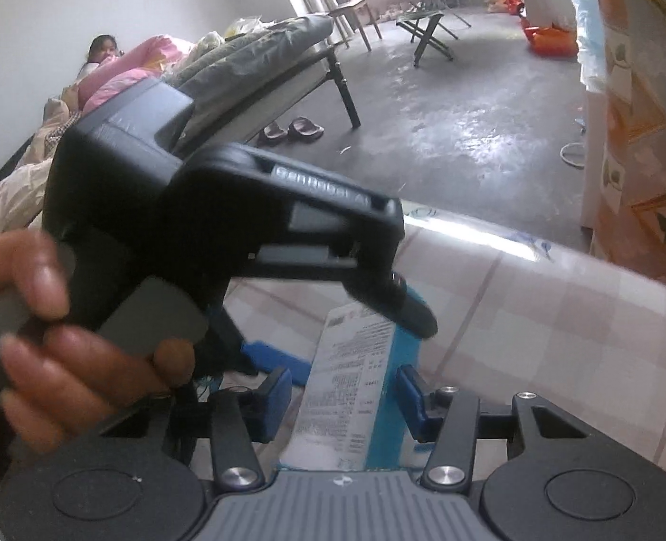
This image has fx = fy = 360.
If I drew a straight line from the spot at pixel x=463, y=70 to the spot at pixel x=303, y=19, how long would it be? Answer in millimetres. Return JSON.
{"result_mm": 879}
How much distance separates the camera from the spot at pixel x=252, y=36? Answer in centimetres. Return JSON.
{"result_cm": 94.3}
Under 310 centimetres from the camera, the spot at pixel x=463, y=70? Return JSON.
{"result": true}
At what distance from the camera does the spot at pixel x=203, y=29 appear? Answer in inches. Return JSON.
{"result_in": 92.9}
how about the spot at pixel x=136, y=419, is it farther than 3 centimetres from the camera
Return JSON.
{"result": true}
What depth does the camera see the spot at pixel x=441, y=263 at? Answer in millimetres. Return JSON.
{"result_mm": 240}
